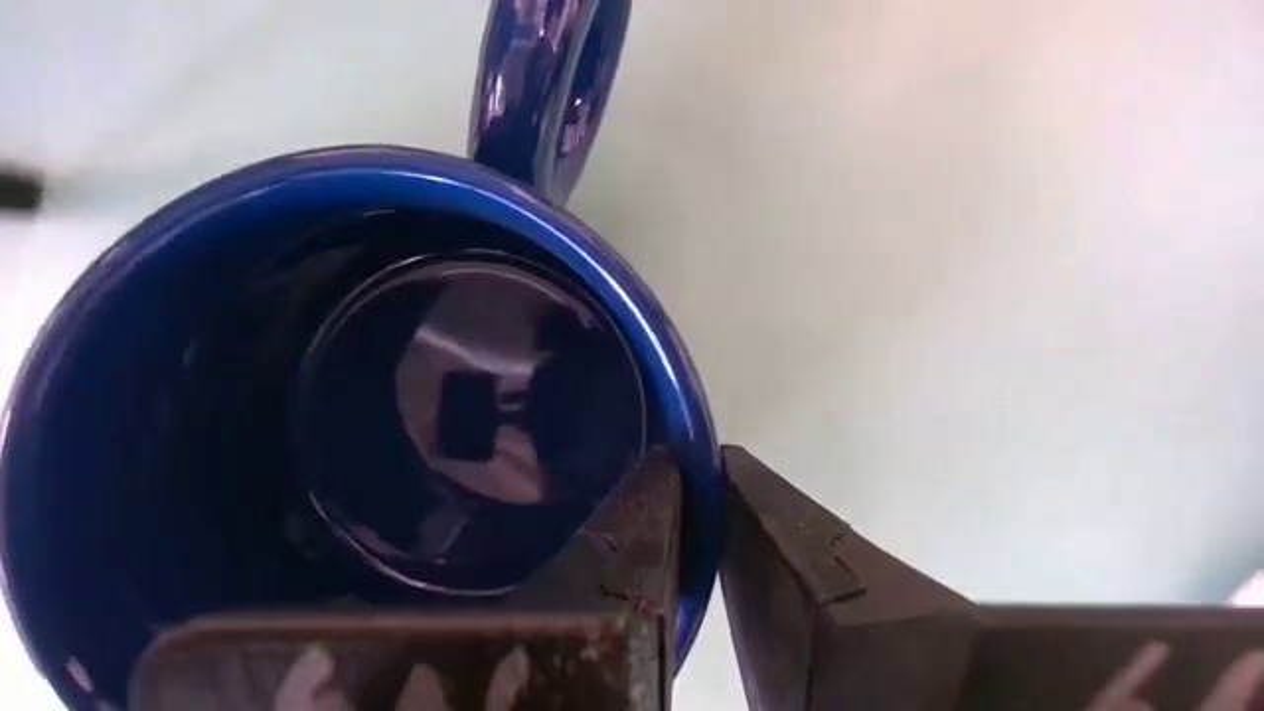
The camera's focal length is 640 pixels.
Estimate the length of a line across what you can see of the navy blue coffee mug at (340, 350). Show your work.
Actual span: about 9.1 cm
Edge pixels: (16, 380), (667, 321)
Span in the image = sqrt((667 - 16)^2 + (380 - 321)^2) = 654 px
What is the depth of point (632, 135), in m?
0.170
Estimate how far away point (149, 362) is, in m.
0.102
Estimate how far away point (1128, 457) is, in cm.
18.9
